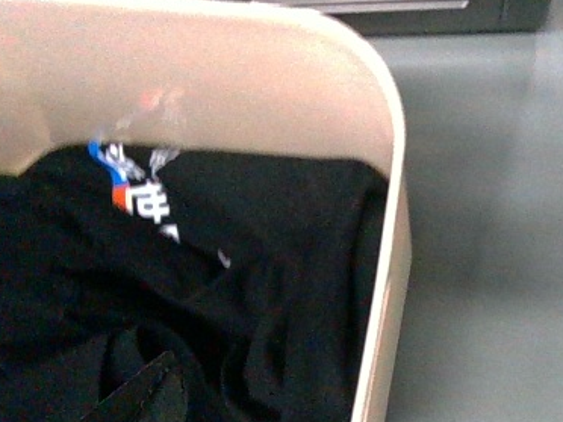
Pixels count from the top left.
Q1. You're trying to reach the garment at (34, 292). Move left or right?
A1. left

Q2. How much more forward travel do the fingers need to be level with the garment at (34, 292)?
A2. approximately 0.234 meters

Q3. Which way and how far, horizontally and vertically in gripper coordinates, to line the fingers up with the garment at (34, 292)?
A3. left by 0.221 meters, down by 0.158 meters

